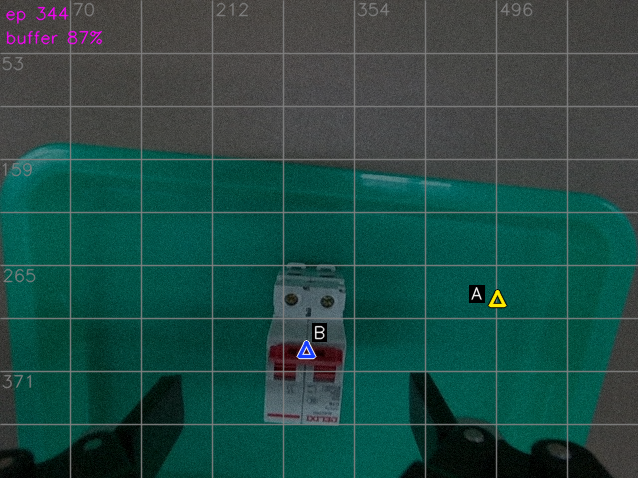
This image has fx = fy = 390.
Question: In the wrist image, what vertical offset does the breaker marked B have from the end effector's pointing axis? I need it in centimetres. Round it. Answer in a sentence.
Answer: Offset is 1 cm up.

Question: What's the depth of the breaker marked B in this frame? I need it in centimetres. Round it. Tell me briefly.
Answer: About 17 cm.

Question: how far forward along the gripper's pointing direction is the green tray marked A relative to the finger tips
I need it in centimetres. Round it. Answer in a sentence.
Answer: That'd be 7 cm.

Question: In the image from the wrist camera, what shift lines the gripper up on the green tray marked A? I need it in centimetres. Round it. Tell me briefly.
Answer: About 12 cm right and 2 cm up.

